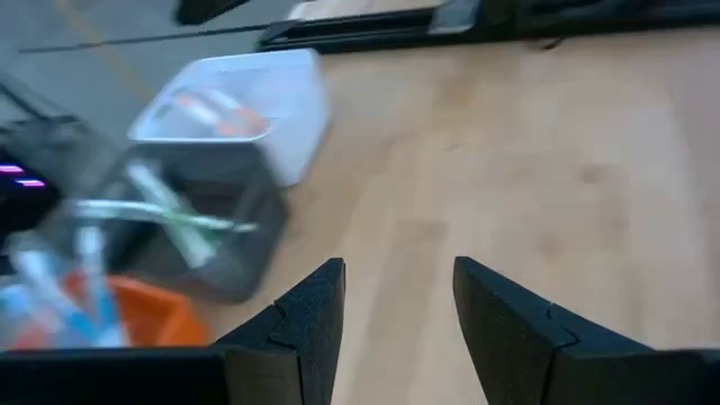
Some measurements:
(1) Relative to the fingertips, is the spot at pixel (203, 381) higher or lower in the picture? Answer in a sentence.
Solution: The spot at pixel (203, 381) is lower in the picture.
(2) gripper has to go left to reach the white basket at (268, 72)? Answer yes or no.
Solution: Yes
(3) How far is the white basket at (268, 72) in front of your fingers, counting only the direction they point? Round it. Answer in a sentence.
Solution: Projected onto the approach axis, the distance from the fingertips to the white basket at (268, 72) comes to 39 cm.
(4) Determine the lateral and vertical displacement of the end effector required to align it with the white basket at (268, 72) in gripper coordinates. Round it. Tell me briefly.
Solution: It's 13 cm to the left and 6 cm up.
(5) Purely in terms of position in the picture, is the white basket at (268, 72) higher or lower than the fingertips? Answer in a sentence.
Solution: In the picture, the white basket at (268, 72) appears higher than the fingertips.
